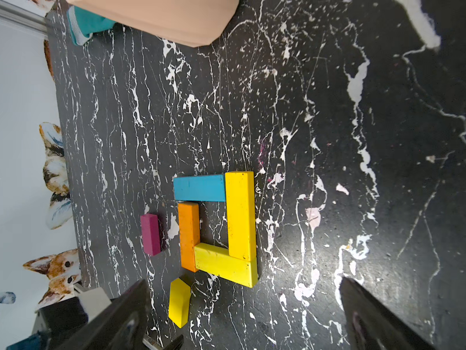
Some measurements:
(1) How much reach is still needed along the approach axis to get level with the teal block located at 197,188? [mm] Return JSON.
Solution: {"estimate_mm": 151}
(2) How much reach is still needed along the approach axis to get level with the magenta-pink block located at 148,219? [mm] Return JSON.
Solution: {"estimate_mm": 191}
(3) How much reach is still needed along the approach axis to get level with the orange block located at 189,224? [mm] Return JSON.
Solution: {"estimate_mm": 144}
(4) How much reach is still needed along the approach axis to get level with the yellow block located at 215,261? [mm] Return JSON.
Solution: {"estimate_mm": 109}
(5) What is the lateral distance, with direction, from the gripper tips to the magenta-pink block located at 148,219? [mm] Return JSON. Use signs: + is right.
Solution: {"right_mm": -160}
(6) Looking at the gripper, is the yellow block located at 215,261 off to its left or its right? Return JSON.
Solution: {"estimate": "left"}
